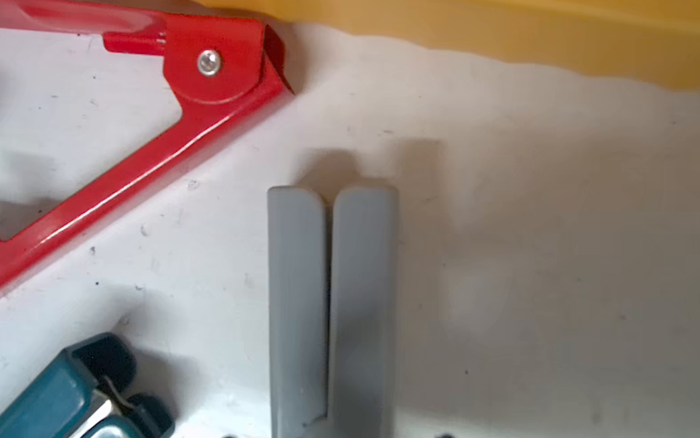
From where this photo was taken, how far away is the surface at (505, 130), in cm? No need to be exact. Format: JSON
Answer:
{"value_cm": 14}
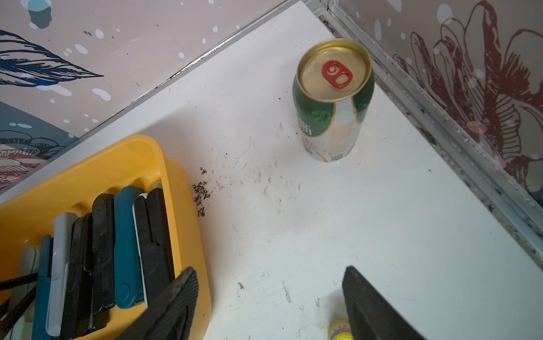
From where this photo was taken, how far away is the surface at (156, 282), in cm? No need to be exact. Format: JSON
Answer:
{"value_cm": 19}
